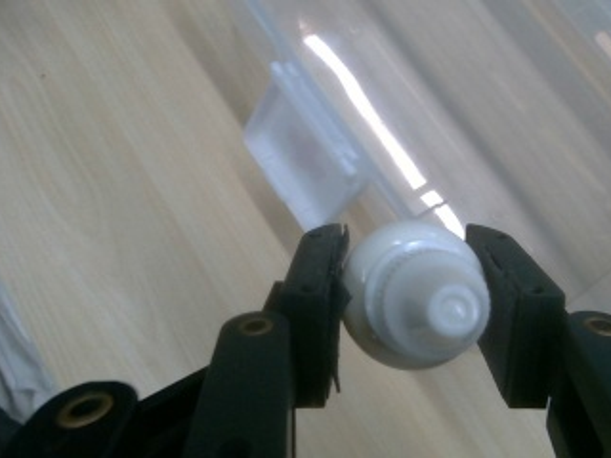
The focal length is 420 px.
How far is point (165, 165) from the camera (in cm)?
27.2
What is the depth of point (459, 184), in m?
0.28
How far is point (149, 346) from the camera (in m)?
0.25
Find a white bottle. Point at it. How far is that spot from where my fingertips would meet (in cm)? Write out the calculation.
Where the fingertips would meet: at (396, 253), depth ≈ 11.2 cm
White bottle: at (417, 312), depth ≈ 7.1 cm
Ahead = object depth − fingertip depth = 7.1 − 11.2 = -4.1 cm
Right of the fingertips ≈ 0.0 cm
Down from the fingertips ≈ 0.8 cm
Straight-line distance = √(ahead² + right² + down²) = √((-4.1)² + 0.0² + 0.8²) = 4.2 cm
